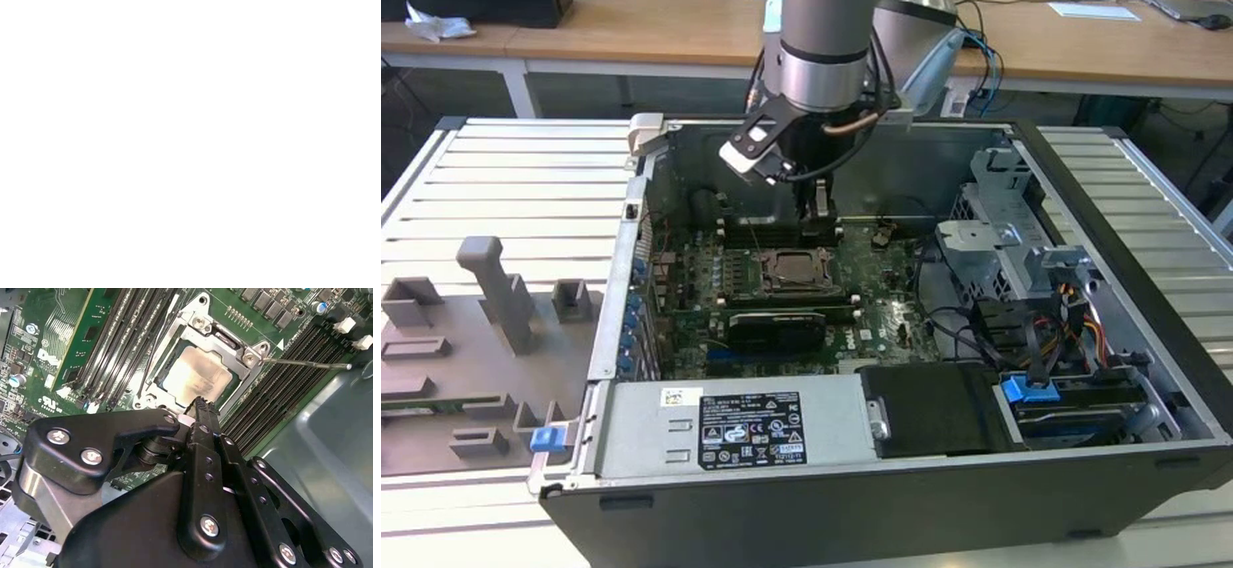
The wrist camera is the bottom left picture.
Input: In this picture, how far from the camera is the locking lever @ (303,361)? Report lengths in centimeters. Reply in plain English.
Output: The range from the camera to the locking lever @ (303,361) is 17.4 centimeters.
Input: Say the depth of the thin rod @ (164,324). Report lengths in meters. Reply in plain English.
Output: Relative to the camera, the thin rod @ (164,324) sits at a depth of 0.163 meters.
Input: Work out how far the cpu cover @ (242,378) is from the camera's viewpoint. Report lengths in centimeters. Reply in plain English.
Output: From the lens, the cpu cover @ (242,378) is about 17.8 centimeters away.
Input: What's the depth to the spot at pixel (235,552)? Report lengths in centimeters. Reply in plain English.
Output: In this image, the depth of the spot at pixel (235,552) is roughly 6.6 centimeters.
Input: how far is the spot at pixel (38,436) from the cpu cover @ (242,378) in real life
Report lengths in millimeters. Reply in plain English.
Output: Measured in 3D, the distance from the cpu cover @ (242,378) to the spot at pixel (38,436) is 148 millimeters.
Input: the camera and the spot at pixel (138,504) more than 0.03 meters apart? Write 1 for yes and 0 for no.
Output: 1
